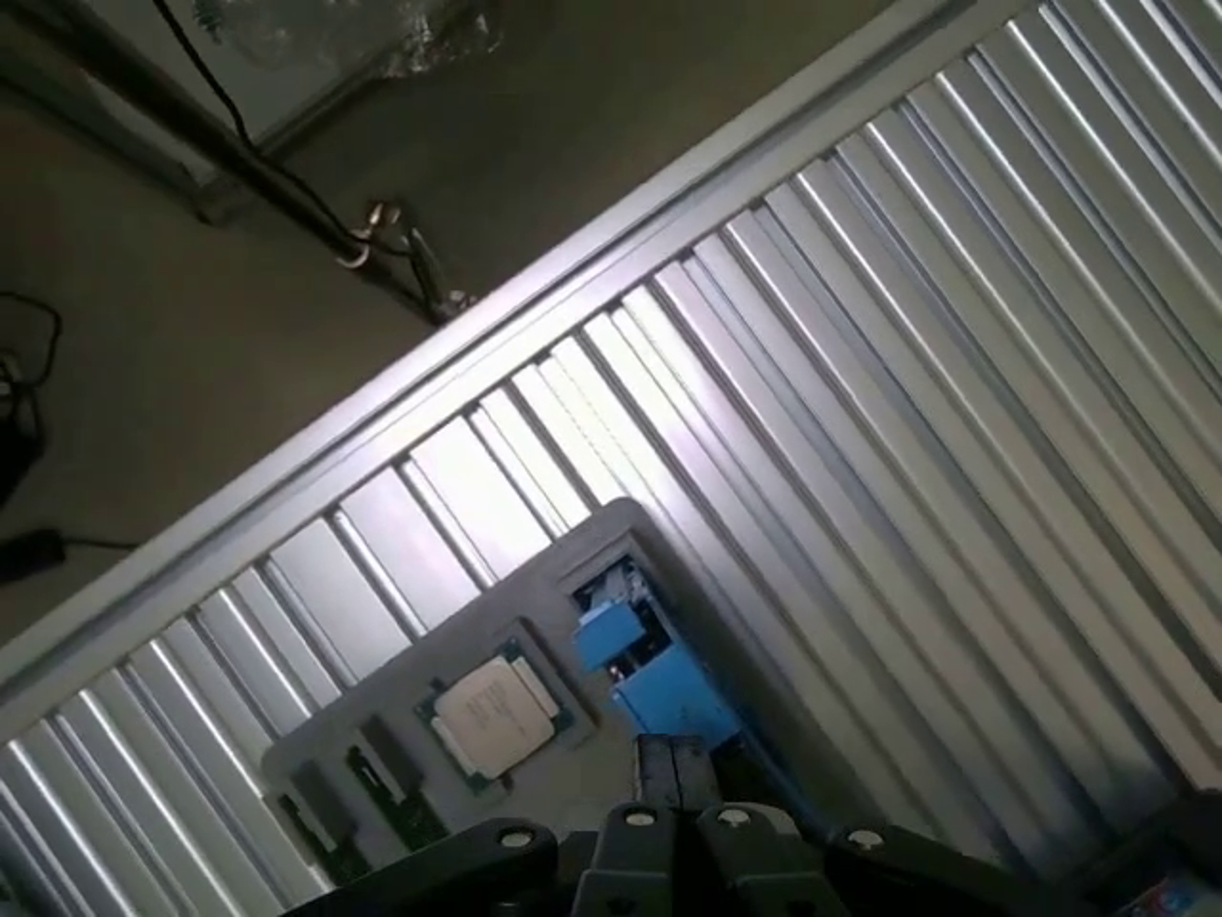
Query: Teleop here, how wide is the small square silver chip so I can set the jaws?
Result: That'd be about 47 millimeters.
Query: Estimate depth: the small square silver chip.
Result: 312 millimeters.
